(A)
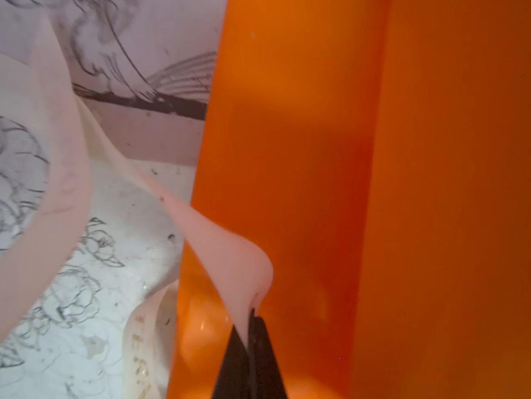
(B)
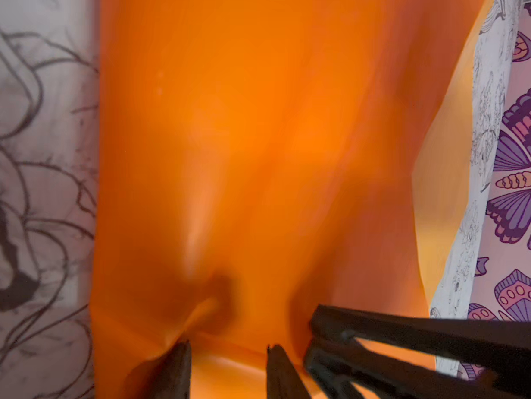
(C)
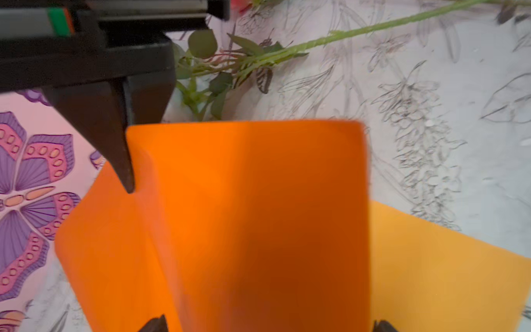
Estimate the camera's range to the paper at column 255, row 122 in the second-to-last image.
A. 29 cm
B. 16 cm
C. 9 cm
C. 9 cm
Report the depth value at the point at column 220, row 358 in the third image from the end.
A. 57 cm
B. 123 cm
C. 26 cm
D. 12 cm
D. 12 cm
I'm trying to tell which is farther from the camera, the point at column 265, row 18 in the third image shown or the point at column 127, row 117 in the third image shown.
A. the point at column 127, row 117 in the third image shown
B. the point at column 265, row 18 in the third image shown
B. the point at column 265, row 18 in the third image shown
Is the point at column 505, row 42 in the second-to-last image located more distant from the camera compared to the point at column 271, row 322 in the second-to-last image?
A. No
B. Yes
B. Yes
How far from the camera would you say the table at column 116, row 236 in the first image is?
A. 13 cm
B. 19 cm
A. 13 cm
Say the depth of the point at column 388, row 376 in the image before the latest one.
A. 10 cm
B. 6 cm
A. 10 cm
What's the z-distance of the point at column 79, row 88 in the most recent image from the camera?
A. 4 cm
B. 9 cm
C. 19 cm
B. 9 cm
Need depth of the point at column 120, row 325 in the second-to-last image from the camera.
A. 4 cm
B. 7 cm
B. 7 cm
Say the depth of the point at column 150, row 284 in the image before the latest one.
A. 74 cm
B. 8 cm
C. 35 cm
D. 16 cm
B. 8 cm
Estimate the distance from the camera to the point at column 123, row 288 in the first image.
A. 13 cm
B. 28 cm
A. 13 cm
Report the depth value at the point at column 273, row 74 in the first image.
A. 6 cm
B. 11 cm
B. 11 cm
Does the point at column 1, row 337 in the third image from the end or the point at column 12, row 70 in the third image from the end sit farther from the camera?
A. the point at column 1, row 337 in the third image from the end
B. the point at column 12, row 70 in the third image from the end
A. the point at column 1, row 337 in the third image from the end
